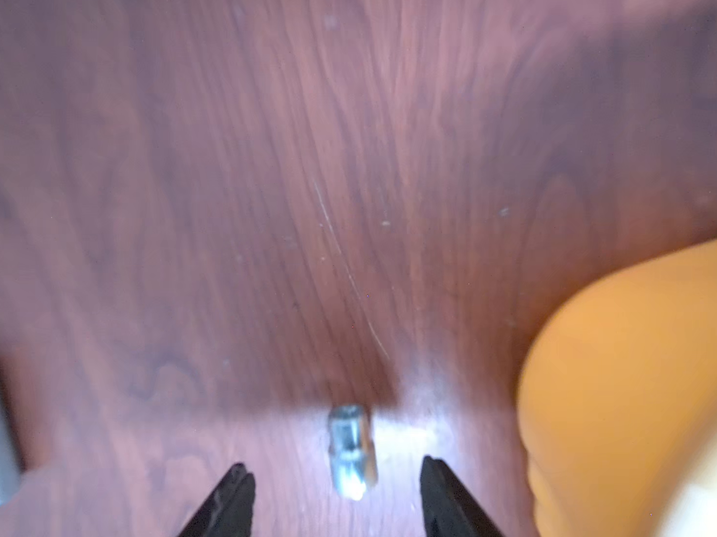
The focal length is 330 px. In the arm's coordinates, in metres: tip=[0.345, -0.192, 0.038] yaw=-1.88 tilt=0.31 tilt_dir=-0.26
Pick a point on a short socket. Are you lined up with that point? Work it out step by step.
Short socket: at (353, 458)
Where the gripper would land: (342, 446)
Error right in the image ≈ 0.003 m
Error up in the image ≈ -0.004 m
Image right, in the arm's axes = (cos(yaw), sin(yaw)) = (cos(-1.88), sin(-1.88)) = (-0.304, -0.953)
Image up, in the arm's axes = (-sin(yaw), cos(yaw)) = (0.953, -0.304)
Move = error right · image right + error up · image up = 0.003 · (-0.304, -0.953) + (-0.004) · (0.953, -0.304) = (-0.005, -0.002) m
Goal = tip + move = (0.345, -0.192) + (-0.005, -0.002) = (0.340, -0.194) m
Length of the move = √((-0.005)² + (-0.002)²) = 0.005 m
Lined up (within 0.02 m)? 0.005 < 0.02, so yes
